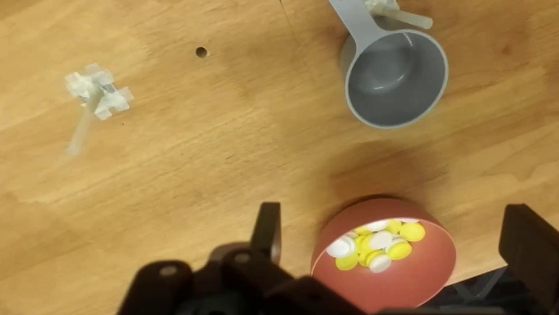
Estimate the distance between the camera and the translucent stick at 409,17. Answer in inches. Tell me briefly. 11.3 inches from the camera.
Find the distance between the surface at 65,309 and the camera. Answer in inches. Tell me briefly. The surface at 65,309 sits about 21.6 inches away.
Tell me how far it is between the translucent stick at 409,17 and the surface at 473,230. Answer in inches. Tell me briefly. ~13.6 inches
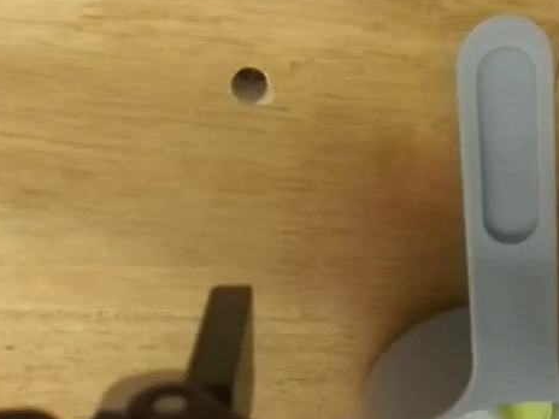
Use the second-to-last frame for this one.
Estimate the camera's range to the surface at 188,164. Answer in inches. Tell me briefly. It's 17.1 inches away.
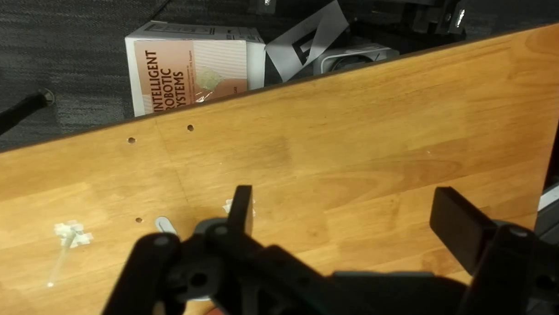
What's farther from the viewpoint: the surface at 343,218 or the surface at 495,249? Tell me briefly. The surface at 343,218, I'd say.
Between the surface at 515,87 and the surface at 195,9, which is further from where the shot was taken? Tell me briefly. It's the surface at 195,9.
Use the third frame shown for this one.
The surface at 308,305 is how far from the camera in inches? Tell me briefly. Its depth is about 3.0 inches.
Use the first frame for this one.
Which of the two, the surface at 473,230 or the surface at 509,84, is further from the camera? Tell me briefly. The farther one is the surface at 473,230.
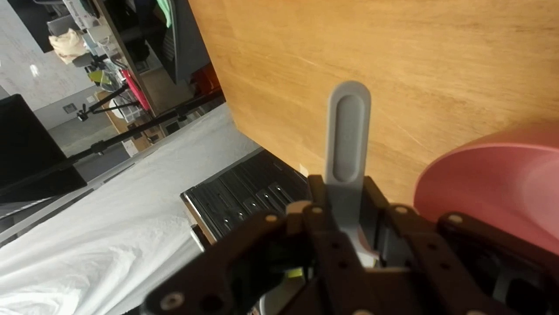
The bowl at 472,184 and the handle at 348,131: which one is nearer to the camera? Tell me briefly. It's the handle.
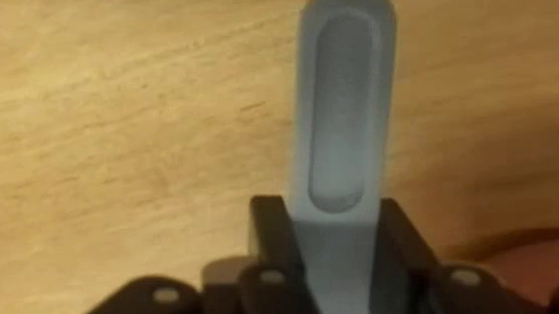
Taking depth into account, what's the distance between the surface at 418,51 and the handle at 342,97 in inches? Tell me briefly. It's about 6.9 inches.
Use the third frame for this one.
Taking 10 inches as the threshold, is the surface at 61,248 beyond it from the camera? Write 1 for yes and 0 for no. 1
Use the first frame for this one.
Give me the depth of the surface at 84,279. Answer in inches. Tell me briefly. 20.5 inches or so.
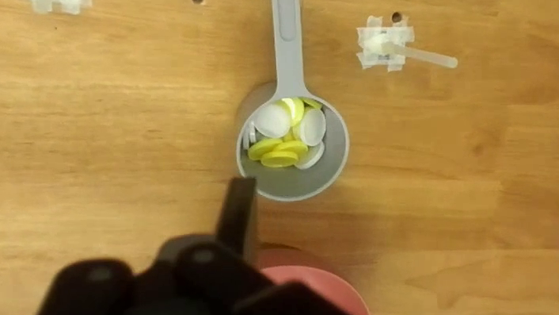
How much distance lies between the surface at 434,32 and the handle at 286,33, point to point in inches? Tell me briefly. approx 5.8 inches
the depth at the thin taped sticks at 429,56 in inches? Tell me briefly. Depth: 16.1 inches.
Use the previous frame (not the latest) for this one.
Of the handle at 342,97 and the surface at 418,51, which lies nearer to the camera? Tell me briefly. The handle at 342,97 is in front.
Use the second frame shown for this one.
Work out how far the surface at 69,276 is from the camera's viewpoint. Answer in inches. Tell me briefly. Maybe 10.2 inches.
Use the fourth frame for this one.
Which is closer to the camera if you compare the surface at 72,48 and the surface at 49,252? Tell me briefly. Should be the surface at 49,252.
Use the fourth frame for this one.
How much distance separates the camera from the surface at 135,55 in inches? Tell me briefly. Maybe 109.5 inches.
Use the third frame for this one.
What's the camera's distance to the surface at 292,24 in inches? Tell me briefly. The camera is 46.1 inches from the surface at 292,24.
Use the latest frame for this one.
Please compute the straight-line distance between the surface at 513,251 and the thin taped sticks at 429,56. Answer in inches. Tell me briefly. They're about 11.0 inches apart.
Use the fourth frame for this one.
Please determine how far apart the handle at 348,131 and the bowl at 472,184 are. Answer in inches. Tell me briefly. Just about 5.5 inches.
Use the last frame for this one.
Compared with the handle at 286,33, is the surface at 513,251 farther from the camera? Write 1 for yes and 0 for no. 1
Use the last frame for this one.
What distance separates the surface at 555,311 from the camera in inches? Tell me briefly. I'd say 25.0 inches.
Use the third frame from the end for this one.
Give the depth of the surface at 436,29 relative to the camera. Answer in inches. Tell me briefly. 8.8 inches from the camera.
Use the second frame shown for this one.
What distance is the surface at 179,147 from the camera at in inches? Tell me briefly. Close to 9.5 inches.
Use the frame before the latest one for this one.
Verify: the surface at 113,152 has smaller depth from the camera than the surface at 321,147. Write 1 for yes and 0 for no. 0
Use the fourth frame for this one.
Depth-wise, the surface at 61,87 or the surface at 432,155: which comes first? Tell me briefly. The surface at 432,155 sits closer.
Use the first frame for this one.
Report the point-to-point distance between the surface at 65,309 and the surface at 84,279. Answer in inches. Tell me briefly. Approximately 2.6 inches.
